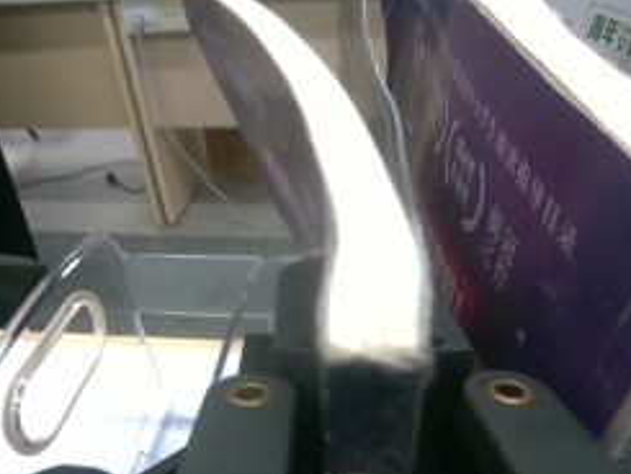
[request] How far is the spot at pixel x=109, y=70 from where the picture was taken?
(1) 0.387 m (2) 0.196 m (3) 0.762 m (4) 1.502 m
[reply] 4
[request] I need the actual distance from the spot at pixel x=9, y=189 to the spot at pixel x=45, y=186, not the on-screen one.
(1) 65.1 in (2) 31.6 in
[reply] 2
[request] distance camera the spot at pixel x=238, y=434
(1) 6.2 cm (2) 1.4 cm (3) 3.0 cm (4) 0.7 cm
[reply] 1
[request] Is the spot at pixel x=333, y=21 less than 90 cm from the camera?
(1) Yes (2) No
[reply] 2
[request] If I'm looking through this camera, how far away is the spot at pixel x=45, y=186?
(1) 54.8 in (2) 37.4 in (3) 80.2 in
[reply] 3
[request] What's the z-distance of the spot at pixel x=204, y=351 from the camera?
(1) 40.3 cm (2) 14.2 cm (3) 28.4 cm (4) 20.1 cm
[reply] 1
